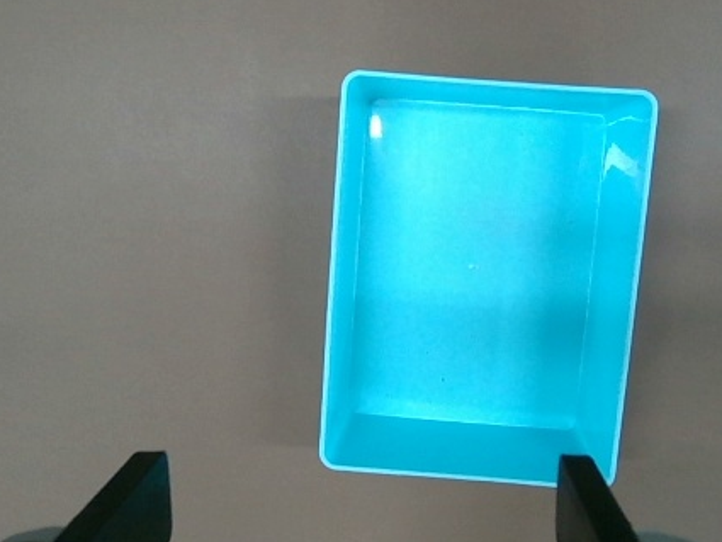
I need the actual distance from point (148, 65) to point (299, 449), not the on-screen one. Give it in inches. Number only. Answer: 15.4
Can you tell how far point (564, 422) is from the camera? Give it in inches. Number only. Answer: 24.8
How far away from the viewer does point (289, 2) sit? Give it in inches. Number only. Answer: 23.3
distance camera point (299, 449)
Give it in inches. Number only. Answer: 25.9
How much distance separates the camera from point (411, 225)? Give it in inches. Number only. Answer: 24.2
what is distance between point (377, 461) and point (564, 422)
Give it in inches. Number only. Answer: 7.7
